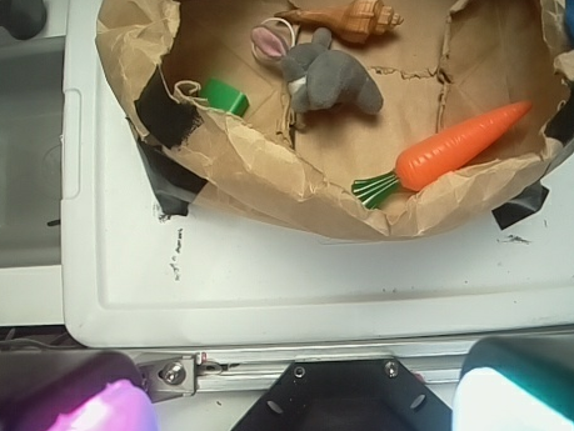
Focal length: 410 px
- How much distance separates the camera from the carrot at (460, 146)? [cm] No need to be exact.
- Approximately 26 cm
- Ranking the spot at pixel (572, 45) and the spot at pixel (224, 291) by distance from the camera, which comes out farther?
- The spot at pixel (224, 291)
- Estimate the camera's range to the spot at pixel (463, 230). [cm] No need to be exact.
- Approximately 28 cm
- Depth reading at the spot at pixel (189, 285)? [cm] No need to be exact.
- Approximately 29 cm
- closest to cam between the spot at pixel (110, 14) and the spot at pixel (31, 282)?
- The spot at pixel (110, 14)
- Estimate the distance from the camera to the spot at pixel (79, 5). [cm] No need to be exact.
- Approximately 32 cm
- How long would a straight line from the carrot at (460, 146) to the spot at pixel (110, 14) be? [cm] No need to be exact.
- Approximately 21 cm
